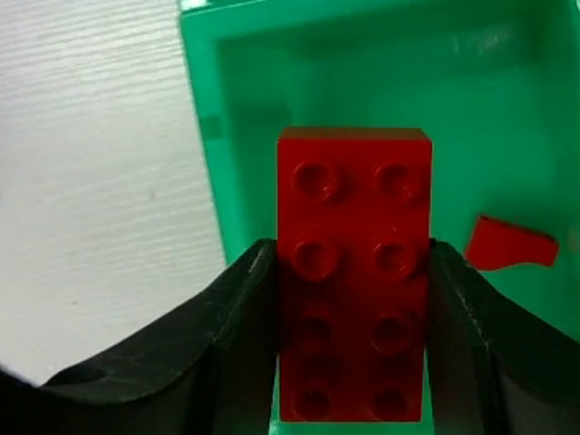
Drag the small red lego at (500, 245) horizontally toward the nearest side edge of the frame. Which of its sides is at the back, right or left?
left

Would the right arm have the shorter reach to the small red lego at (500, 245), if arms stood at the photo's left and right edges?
yes

